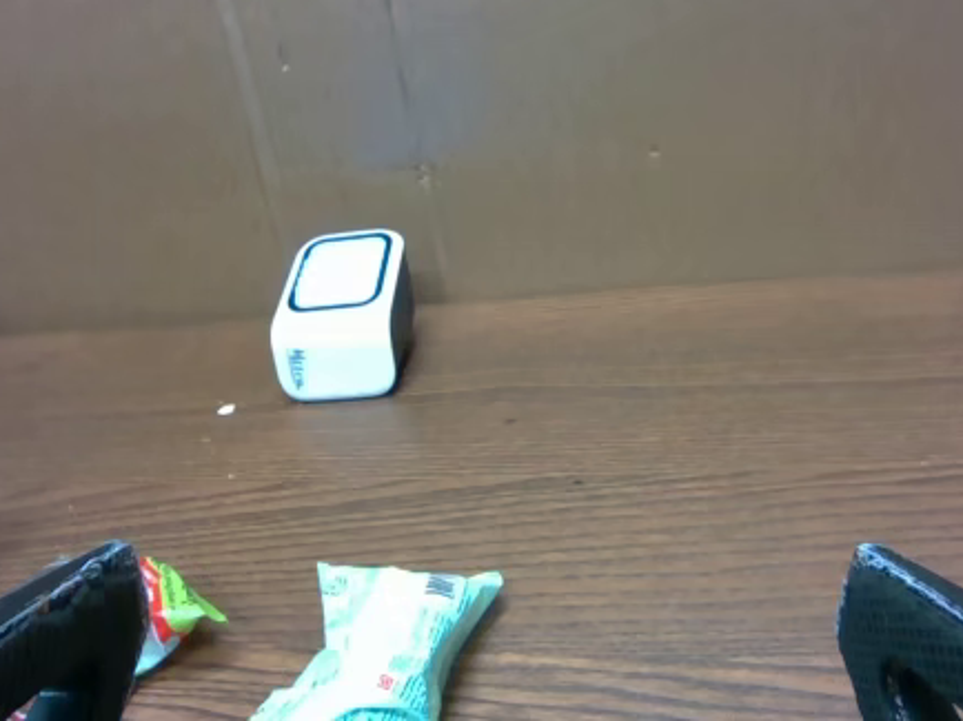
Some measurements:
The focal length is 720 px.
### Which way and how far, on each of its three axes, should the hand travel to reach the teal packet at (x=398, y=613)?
Left by 1.5 in; down by 6.1 in; forward by 5.5 in

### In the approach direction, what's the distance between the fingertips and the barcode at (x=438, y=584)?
6.1 in

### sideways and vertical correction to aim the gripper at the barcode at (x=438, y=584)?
Left by 0.9 in; down by 6.1 in

